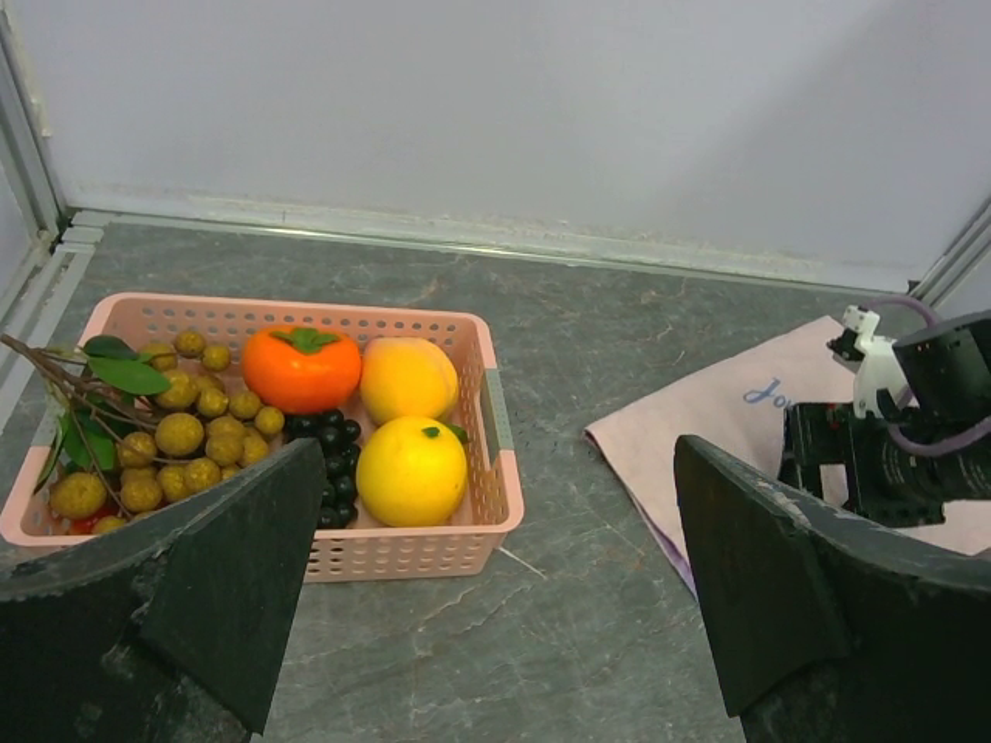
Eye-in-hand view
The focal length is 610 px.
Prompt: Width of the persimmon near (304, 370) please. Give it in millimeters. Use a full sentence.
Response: To grasp the persimmon near (304, 370), the gripper must open about 85 millimeters.

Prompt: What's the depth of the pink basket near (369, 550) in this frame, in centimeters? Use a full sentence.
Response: Measured from the camera, the pink basket near (369, 550) is 38.4 centimeters away.

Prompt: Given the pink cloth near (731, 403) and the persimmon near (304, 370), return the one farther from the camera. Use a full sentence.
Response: Measured from the camera, the farther of the pink cloth near (731, 403) and the persimmon near (304, 370) is the pink cloth.

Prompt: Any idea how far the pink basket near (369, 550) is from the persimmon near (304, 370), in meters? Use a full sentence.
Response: The actual distance between the pink basket near (369, 550) and the persimmon near (304, 370) is close to 0.140 meters.

